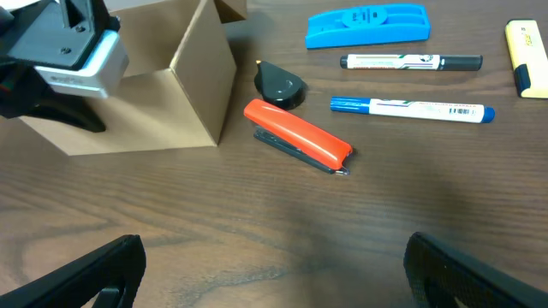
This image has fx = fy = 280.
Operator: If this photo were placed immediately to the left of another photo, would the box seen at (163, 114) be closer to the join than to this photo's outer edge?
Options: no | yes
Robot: no
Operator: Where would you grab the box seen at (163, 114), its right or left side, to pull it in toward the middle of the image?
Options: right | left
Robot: right
